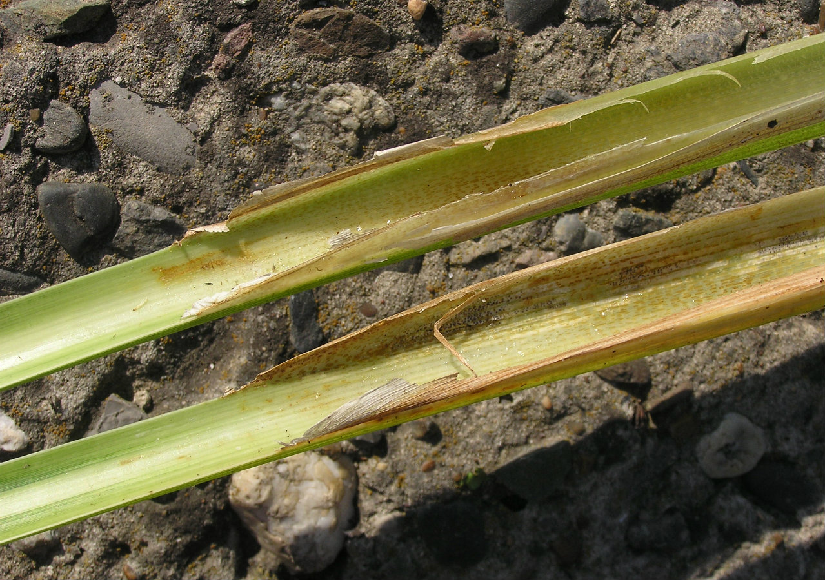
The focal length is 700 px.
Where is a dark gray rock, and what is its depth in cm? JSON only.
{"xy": [142, 129], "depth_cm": 13.1}
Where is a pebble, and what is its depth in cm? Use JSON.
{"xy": [297, 508], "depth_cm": 12.7}
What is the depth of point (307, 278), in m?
0.099
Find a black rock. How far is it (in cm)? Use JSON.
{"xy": [339, 34], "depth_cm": 13.3}
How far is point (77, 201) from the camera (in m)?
0.129
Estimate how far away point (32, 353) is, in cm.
10.3
